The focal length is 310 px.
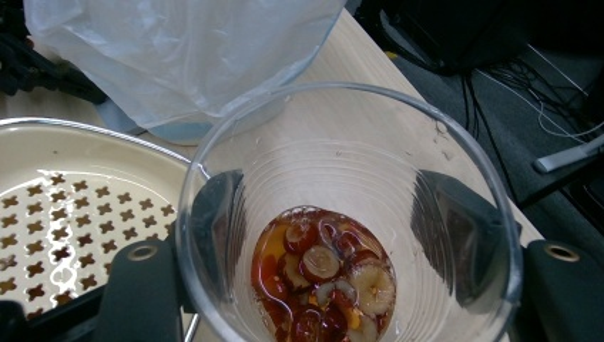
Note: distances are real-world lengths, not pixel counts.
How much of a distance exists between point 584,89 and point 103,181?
240.5 cm

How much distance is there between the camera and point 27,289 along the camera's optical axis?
143mm

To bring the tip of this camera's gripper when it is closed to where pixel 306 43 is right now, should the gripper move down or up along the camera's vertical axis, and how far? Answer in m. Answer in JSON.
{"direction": "up", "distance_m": 0.107}

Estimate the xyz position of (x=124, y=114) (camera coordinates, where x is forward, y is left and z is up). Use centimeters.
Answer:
(31.4, 18.0, 5.7)

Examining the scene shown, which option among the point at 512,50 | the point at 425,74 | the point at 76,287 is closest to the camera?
the point at 76,287

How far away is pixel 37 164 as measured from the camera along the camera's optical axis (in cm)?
17.0

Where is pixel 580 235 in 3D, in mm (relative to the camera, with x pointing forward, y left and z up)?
(1247, -1131, -264)

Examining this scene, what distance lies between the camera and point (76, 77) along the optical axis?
289 mm

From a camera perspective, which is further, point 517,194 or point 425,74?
point 425,74

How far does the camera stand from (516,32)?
160.7 cm

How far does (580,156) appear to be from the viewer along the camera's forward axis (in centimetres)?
145.4

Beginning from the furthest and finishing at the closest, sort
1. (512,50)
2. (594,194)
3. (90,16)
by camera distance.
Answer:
(512,50) → (594,194) → (90,16)

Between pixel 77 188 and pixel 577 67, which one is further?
pixel 577 67

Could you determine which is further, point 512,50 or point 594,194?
point 512,50

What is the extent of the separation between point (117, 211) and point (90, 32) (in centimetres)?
12.6

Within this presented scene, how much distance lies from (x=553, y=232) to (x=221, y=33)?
1.508m

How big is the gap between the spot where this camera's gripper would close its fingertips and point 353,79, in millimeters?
377

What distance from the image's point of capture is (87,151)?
0.571ft

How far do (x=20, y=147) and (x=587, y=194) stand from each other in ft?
3.780

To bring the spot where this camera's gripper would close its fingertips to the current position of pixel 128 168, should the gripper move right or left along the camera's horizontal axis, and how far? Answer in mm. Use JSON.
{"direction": "left", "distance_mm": 112}

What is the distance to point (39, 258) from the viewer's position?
0.151 metres

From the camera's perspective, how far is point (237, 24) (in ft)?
0.662

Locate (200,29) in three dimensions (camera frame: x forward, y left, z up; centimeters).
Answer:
(19.4, 6.4, 8.9)

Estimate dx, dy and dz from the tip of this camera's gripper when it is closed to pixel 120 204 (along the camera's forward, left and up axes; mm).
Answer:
(62, 111, -13)

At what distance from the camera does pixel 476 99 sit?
5.323 ft

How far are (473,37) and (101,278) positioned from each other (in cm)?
176.6

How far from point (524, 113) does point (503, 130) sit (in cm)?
26.3
